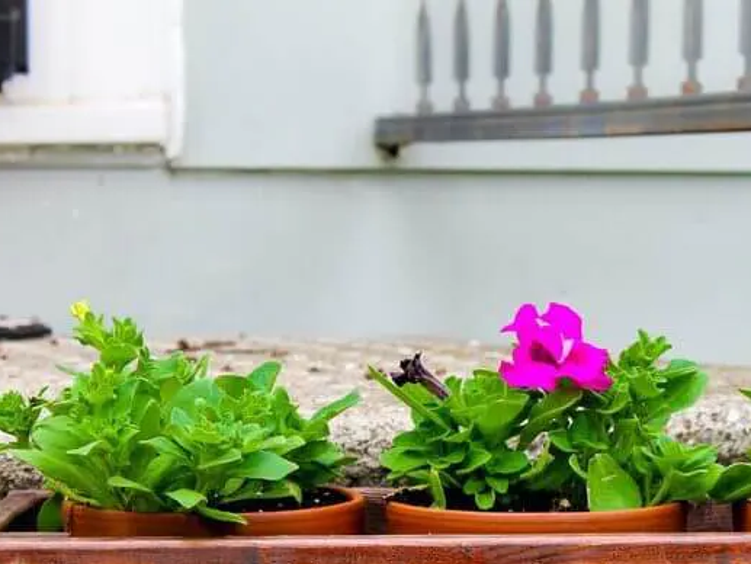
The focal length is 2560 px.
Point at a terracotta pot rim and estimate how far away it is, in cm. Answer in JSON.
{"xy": [539, 518], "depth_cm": 134.9}
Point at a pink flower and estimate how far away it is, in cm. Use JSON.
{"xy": [552, 352], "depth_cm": 136.0}
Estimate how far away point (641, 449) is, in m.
1.39
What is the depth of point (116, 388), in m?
1.33
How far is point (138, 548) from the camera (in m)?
1.30
